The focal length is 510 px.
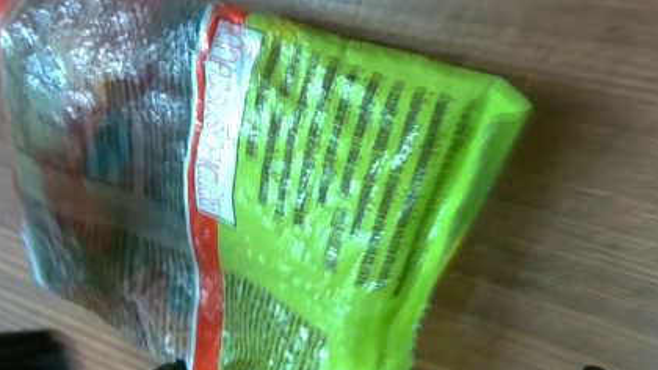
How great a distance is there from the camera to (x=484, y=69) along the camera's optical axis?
0.370ft

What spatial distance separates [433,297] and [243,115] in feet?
0.238

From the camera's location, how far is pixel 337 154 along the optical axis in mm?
113

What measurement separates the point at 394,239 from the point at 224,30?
0.204 feet

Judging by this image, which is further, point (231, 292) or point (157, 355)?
point (157, 355)

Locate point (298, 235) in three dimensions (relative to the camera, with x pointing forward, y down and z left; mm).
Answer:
(122, 12, 7)

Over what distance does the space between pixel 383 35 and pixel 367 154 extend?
1.25 inches

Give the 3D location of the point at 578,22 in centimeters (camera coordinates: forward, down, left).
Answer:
(10.0, -3.3, -5.1)

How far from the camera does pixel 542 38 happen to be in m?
0.104

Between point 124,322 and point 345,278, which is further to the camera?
point 124,322

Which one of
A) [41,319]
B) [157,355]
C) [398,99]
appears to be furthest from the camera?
[41,319]

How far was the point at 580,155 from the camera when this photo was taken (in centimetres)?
10.9

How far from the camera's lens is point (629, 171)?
10.5 cm

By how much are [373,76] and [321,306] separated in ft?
0.187

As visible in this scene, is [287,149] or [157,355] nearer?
[287,149]

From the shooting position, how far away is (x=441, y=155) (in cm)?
10.4

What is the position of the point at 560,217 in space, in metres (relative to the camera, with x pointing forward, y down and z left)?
(0.116, 0.008, -0.055)

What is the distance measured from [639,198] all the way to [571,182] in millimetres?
15

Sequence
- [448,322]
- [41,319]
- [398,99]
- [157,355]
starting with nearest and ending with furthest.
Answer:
[398,99]
[448,322]
[157,355]
[41,319]

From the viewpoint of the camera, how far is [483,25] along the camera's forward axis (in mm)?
109

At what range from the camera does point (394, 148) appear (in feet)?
0.351

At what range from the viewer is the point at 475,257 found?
0.132 meters

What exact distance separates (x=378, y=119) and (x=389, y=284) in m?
0.038
